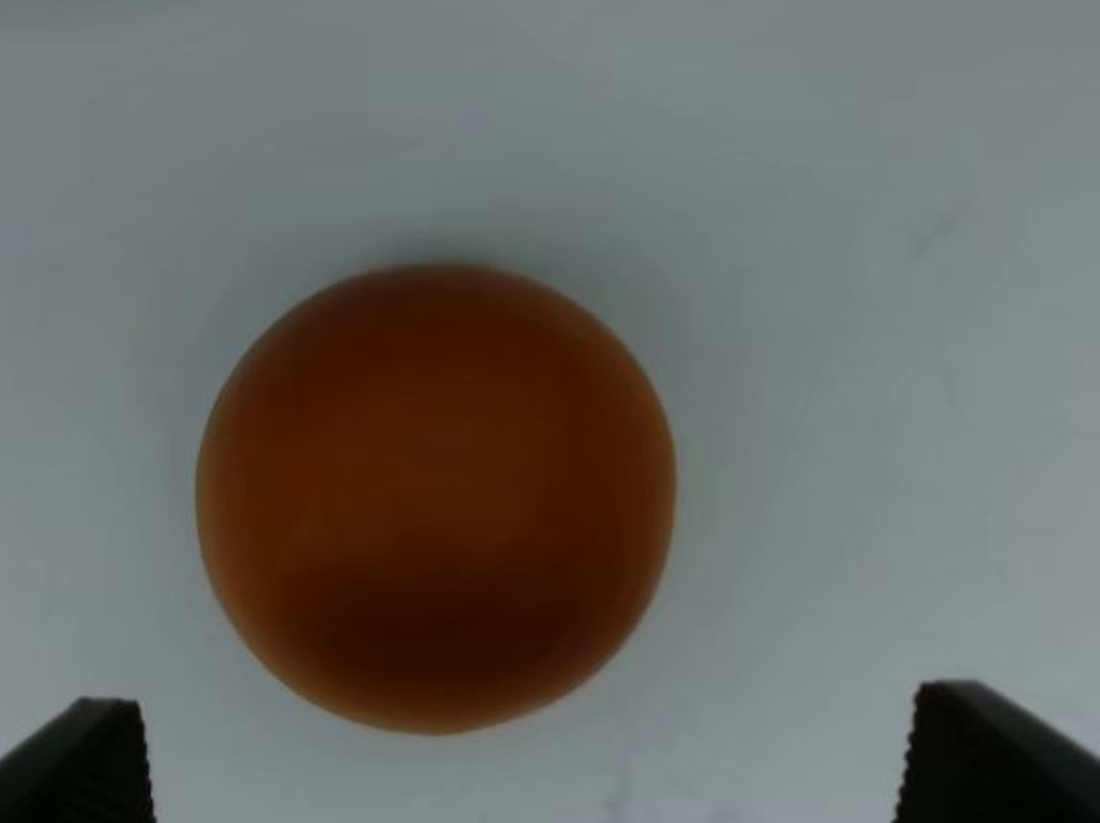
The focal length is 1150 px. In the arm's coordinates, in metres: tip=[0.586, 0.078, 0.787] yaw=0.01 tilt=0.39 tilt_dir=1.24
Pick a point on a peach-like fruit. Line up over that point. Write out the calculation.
Peach-like fruit: pixel (437, 494)
Where the gripper would land: (474, 628)
Error right in the picture ≈ -0.009 m
Error up in the picture ≈ 0.024 m
Picture right, in the arm's axes = (cos(yaw), sin(yaw)) = (cos(0.01), sin(0.01)) = (1.000, 0.010)
Picture up, in the arm's axes = (-sin(yaw), cos(yaw)) = (-0.010, 1.000)
Move = error right * picture right + error up * picture up = -0.009 * (1.000, 0.010) + 0.024 * (-0.010, 1.000) = (-0.009, 0.024) m
Target = tip + move = (0.586, 0.078) + (-0.009, 0.024) = (0.577, 0.102) m
Distance to move = sqrt((-0.009)^2 + 0.024^2) = 0.026 m
Lined up already (within 0.02 m)? 0.026 >= 0.02, so no
